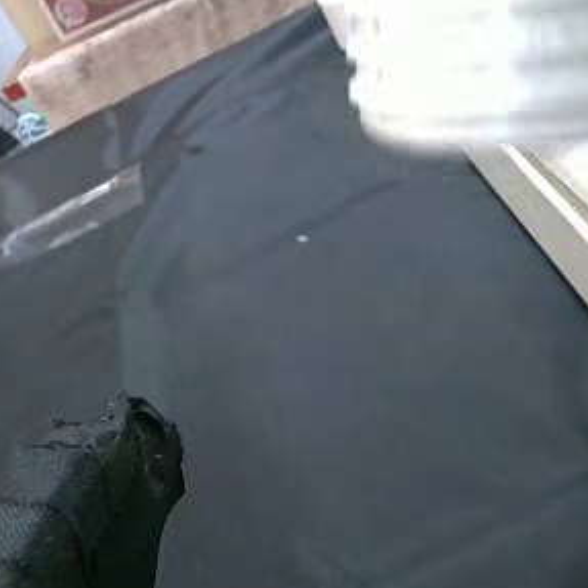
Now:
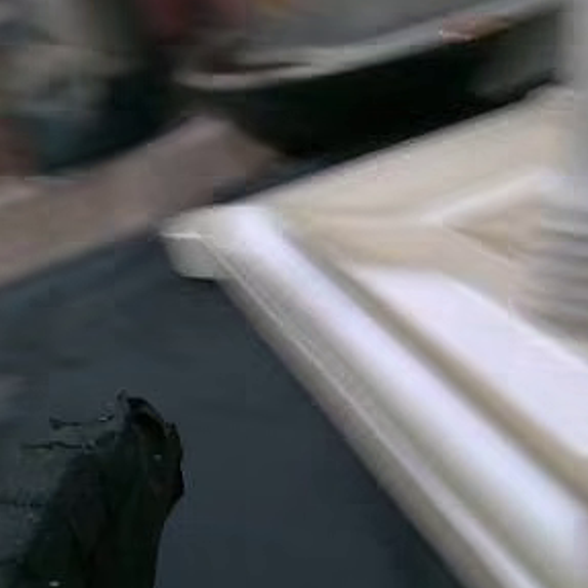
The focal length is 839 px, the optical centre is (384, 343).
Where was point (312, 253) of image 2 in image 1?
out of view
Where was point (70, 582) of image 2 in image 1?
on the gripper
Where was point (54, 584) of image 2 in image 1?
on the gripper
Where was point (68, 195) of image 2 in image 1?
out of view
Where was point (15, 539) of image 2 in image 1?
on the gripper
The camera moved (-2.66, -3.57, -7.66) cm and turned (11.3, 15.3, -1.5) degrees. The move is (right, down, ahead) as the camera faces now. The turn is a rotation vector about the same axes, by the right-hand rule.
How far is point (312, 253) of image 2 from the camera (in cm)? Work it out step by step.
In image 1: out of view, so can't triangulate
Estimated depth ≈ 51.2 cm
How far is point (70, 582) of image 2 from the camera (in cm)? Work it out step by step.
In image 1: it moves with the camera, so can't triangulate
Estimated depth ≈ 7.1 cm
